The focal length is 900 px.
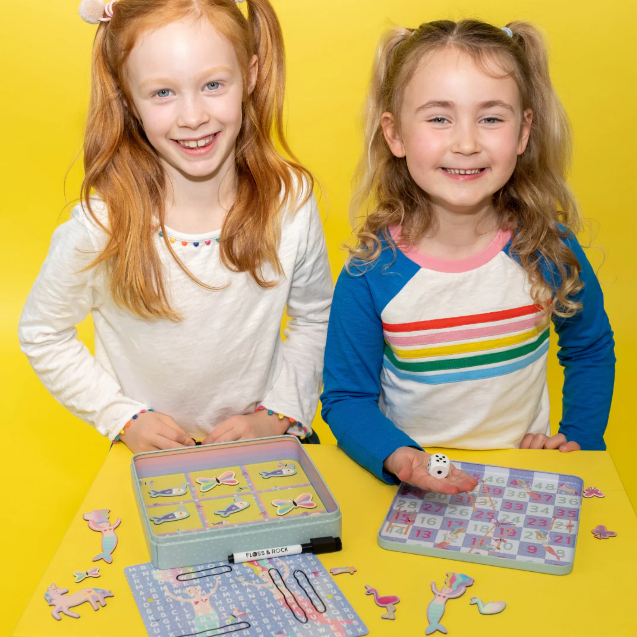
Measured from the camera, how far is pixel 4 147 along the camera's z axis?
2.87 m

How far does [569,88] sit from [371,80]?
4.91ft

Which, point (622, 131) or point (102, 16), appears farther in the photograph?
point (622, 131)

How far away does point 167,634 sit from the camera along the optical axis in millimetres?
889

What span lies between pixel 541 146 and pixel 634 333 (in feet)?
4.71

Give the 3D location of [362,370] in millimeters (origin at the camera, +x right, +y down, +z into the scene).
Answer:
(68, 79, 1375)

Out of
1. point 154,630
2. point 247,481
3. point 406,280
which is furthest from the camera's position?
point 406,280

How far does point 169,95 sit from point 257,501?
1.97ft

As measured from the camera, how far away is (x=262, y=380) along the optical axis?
1.51 m

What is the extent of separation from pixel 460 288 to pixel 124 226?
51 centimetres

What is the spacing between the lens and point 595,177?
2.79m

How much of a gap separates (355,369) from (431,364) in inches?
4.5

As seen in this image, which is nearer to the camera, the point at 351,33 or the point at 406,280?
the point at 406,280

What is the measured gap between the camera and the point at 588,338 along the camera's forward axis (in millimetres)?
1459

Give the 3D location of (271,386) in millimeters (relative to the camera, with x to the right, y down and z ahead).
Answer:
(-81, 116, 1546)

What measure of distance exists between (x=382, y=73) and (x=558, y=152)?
31 cm

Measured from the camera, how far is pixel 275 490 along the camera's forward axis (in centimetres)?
112

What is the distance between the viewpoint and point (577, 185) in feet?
9.21

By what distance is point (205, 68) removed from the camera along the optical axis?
4.20 ft

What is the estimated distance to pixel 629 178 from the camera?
279 cm

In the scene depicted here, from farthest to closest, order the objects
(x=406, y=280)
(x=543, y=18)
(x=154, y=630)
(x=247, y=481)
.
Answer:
(x=543, y=18) > (x=406, y=280) > (x=247, y=481) > (x=154, y=630)

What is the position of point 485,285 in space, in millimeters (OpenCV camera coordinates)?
(250, -50, 1355)

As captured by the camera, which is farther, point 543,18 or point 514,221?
point 543,18
